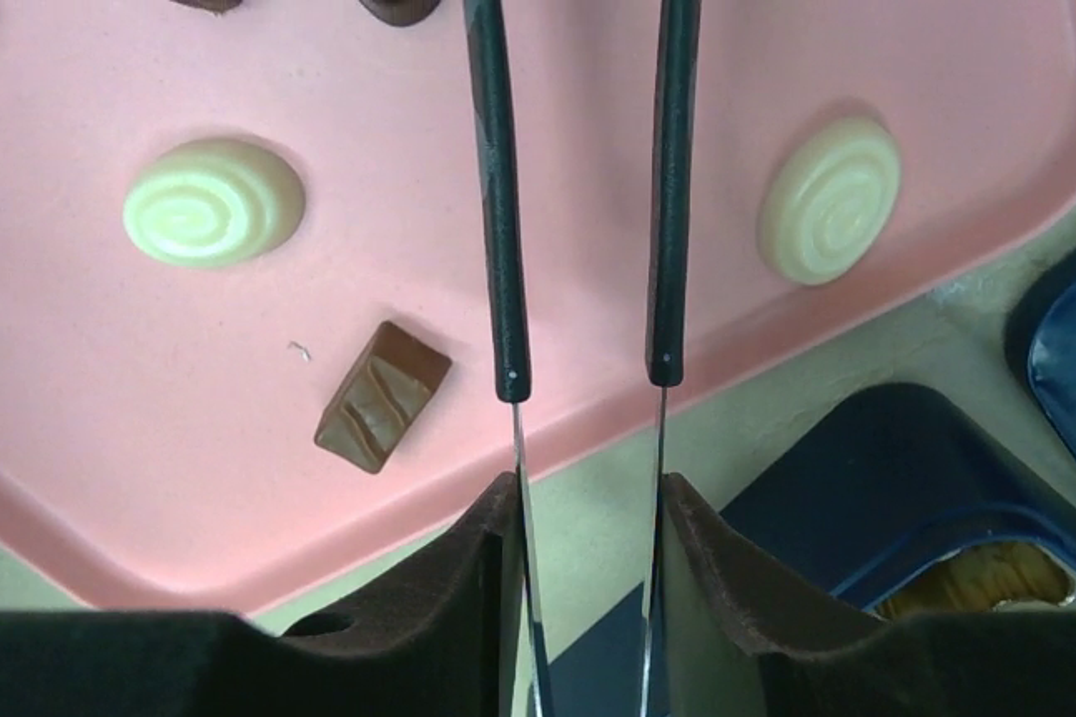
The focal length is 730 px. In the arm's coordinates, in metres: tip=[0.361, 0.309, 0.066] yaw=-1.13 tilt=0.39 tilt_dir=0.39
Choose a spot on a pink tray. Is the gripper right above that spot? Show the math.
Pink tray: pixel (102, 400)
Going straight down, the gripper lands at: (589, 379)
Error right in the image ≈ -0.131 m
Error up in the image ≈ -0.004 m
Image right, in the arm's axes = (cos(yaw), sin(yaw)) = (cos(-1.13), sin(-1.13)) = (0.427, -0.904)
Image up, in the arm's axes = (-sin(yaw), cos(yaw)) = (0.904, 0.427)
Move = error right · image right + error up · image up = -0.131 · (0.427, -0.904) + (-0.004) · (0.904, 0.427) = (-0.060, 0.117) m
New position = tip + move = (0.361, 0.309) + (-0.060, 0.117) = (0.301, 0.426) m
Length of the move = √((-0.060)² + 0.117²) = 0.131 m
Lined up (within 0.02 m)? 0.131 ≥ 0.02, so no
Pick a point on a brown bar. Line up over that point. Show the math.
Brown bar: pixel (386, 390)
Going straight down, the gripper lands at: (589, 379)
Error right in the image ≈ -0.050 m
Error up in the image ≈ 0.005 m
Image right, in the arm's axes = (cos(yaw), sin(yaw)) = (cos(-1.13), sin(-1.13)) = (0.427, -0.904)
Image up, in the arm's axes = (-sin(yaw), cos(yaw)) = (0.904, 0.427)
Move = error right · image right + error up · image up = -0.050 · (0.427, -0.904) + 0.005 · (0.904, 0.427) = (-0.017, 0.047) m
New position = tip + move = (0.361, 0.309) + (-0.017, 0.047) = (0.344, 0.356) m
Length of the move = √((-0.017)² + 0.047²) = 0.050 m
Already lined up (within 0.02 m)? 0.050 ≥ 0.02, so no
